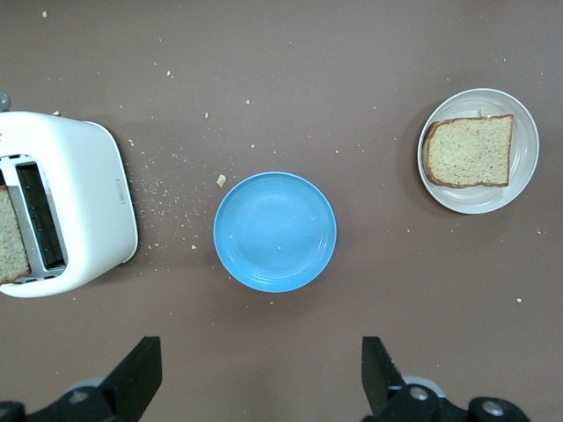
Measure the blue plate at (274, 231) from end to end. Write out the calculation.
Physical span ≈ 20.0 cm
Endpoints: (213, 232), (337, 232)
Span in pixels = 337 − 213 = 124 px
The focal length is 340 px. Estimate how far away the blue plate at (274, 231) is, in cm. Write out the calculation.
Distance from the camera = focal length × physical span ÷ span in pixels = 340 × 20.0 ÷ 124 = 54.8 cm
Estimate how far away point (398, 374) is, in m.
0.117
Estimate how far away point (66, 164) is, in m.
0.399
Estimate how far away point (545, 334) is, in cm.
61.0
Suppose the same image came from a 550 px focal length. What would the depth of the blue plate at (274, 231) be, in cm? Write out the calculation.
Distance from the camera = focal length × physical span ÷ span in pixels = 550 × 20.0 ÷ 124 = 88.7 cm
